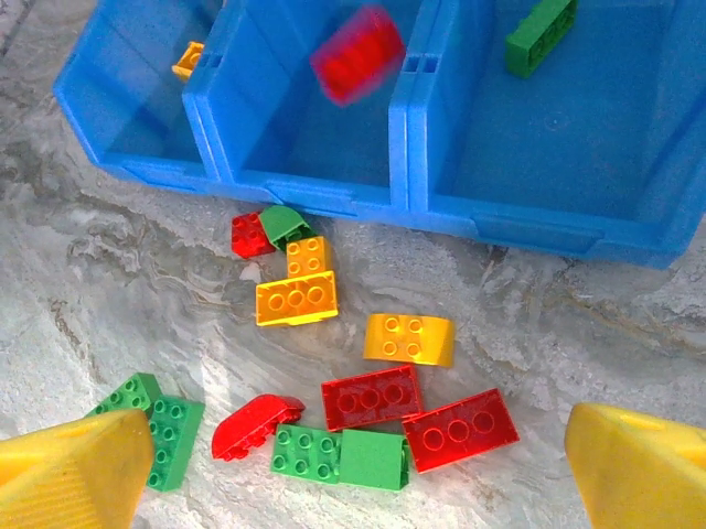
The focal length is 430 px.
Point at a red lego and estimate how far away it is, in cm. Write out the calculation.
Position in the image: (459, 430)
Edge pixels: (410, 447), (507, 414)
Size in the image = √((507 − 410)² + (447 − 414)²) = 102 px
Real size ≈ 6.2 cm
Distance from the camera = focal length × real size / size in the image = 430 × 6.2 / 102 = 26.1 cm
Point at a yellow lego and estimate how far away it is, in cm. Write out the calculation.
Position in the image: (395, 336)
Edge pixels: (366, 334), (452, 343)
Size in the image = √((452 − 366)² + (343 − 334)²) = 86 px
Real size ≈ 5.9 cm
Distance from the camera = focal length × real size / size in the image = 430 × 5.9 / 86 = 29.5 cm
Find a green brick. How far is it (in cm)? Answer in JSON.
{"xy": [174, 421], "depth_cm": 32.3}
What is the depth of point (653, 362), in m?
0.260
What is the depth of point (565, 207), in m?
0.303
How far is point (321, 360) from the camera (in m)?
0.324
